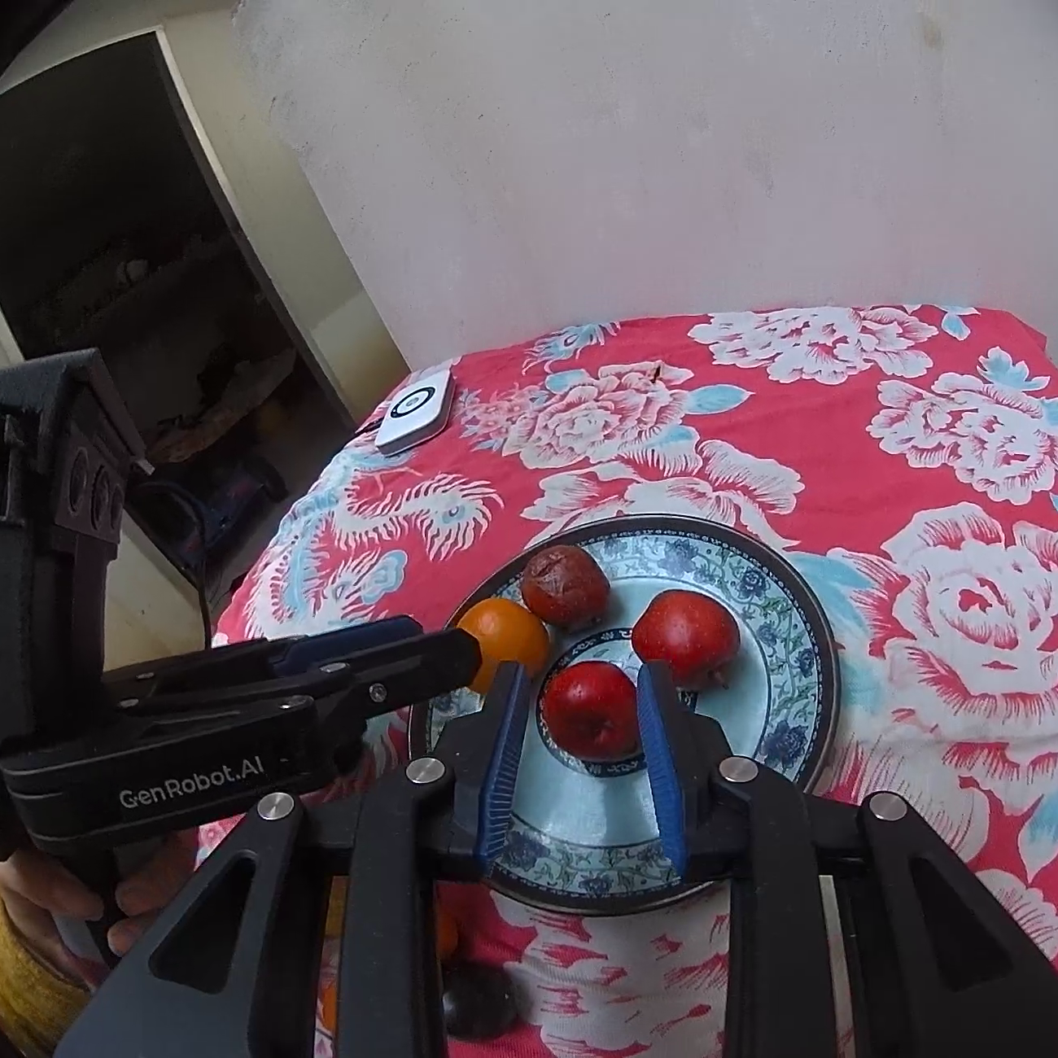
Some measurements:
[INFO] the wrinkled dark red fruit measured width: 33 mm
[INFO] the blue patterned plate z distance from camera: 134 mm
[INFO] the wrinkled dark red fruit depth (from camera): 174 mm
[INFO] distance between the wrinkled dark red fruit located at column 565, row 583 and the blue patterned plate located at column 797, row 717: 89 mm
